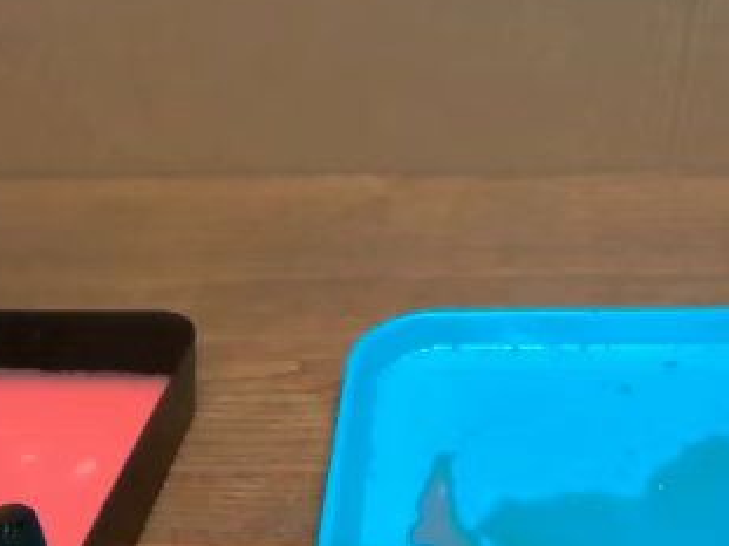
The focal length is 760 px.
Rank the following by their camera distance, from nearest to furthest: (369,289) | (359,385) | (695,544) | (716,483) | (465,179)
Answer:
(695,544), (716,483), (359,385), (369,289), (465,179)

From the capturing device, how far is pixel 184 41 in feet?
1.953

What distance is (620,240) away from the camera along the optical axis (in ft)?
1.644

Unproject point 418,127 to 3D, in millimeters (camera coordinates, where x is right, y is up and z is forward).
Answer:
(44, 116, 607)

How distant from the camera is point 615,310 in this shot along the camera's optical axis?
40.2cm

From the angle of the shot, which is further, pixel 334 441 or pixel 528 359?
pixel 528 359

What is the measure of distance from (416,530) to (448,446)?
4.9 centimetres

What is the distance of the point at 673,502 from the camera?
0.992ft

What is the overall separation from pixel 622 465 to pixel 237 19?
1.413 ft

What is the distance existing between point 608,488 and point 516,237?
0.751 feet

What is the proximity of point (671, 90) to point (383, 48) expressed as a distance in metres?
0.224

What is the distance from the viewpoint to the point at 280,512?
1.042 feet

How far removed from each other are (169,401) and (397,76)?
34.7cm

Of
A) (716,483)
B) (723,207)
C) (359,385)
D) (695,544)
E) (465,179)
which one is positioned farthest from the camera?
(465,179)

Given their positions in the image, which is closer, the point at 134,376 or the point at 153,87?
the point at 134,376

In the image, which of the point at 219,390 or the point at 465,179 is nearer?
the point at 219,390

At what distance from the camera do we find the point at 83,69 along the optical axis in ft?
2.018

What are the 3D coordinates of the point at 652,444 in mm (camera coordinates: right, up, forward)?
(129, -76, 331)

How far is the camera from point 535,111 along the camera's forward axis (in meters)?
0.590

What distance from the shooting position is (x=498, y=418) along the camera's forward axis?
0.353 m

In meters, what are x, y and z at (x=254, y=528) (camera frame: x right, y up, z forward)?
(-0.044, -0.104, 0.311)

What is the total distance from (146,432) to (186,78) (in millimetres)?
374

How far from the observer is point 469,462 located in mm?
330
